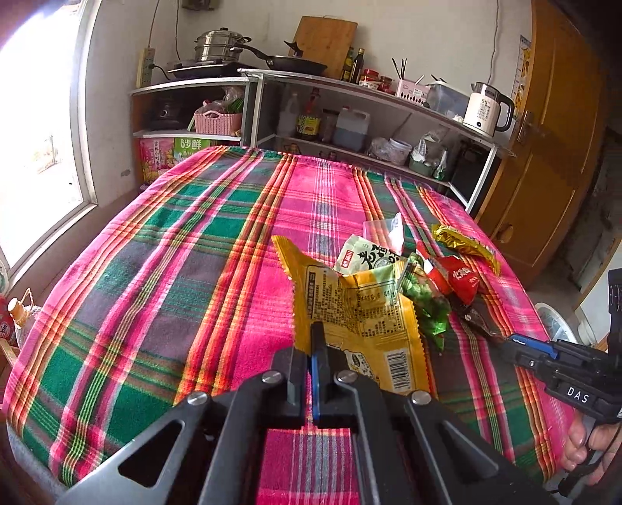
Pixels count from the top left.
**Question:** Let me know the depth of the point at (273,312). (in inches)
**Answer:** 6.7 inches.

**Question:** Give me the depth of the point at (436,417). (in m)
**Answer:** 0.055 meters.

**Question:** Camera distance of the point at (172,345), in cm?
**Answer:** 13.3 centimeters.

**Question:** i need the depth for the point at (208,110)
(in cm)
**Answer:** 81.6 centimeters.

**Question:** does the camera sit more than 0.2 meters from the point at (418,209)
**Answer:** Yes.

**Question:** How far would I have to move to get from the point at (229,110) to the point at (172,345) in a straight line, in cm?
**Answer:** 101.1 centimeters.

